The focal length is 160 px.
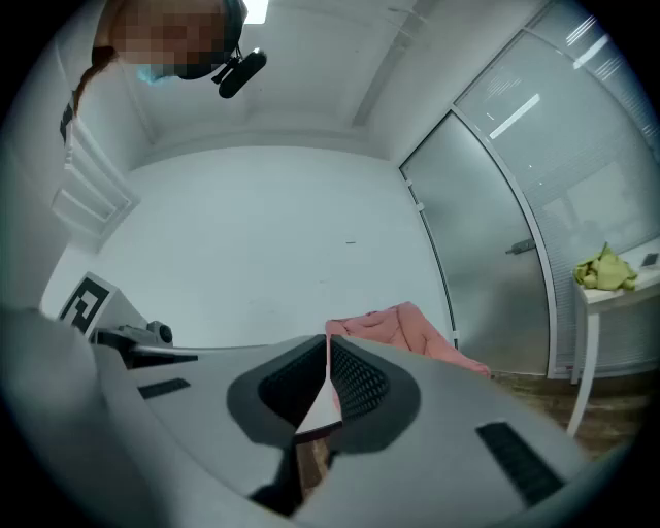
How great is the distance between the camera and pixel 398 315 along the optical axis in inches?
38.66

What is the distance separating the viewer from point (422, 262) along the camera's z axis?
4.493 ft

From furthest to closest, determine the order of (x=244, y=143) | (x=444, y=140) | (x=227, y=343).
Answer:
(x=244, y=143) > (x=444, y=140) > (x=227, y=343)

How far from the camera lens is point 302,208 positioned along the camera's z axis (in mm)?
1191

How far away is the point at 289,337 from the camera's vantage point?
2.943 ft

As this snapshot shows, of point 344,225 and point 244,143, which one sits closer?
point 344,225

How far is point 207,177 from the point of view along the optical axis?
1.031 meters

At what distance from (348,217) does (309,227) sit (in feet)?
1.142

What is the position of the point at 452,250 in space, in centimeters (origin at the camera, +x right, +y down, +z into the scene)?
(112.8, -9.5, 123.5)

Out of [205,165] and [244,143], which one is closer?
[205,165]

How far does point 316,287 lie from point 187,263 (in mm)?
916

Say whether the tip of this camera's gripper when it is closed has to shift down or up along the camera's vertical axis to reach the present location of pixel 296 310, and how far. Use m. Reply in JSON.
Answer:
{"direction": "down", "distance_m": 0.274}

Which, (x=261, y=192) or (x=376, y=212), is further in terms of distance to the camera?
(x=376, y=212)

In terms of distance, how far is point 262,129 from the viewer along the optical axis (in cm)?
148.0

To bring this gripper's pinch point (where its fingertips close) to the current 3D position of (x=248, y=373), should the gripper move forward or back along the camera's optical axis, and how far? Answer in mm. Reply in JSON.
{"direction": "back", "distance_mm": 51}

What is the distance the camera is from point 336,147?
160.5cm

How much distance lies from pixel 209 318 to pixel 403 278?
1.466m

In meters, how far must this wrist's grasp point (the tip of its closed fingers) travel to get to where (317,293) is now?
0.948

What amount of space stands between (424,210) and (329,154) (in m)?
1.178

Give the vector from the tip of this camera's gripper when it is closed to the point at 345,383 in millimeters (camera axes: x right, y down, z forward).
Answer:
(16, 24, -24)

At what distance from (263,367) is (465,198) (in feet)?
5.344

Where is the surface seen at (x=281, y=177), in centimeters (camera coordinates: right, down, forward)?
(-43.3, -71.2, 121.8)

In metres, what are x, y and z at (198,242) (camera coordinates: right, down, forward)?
(-0.931, -0.122, 0.895)

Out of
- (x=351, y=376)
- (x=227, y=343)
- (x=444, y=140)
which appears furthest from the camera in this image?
(x=444, y=140)

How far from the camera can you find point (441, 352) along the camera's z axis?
2.021 feet

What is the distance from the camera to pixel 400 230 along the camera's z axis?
1.405 m

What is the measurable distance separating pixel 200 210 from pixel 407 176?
2091 millimetres
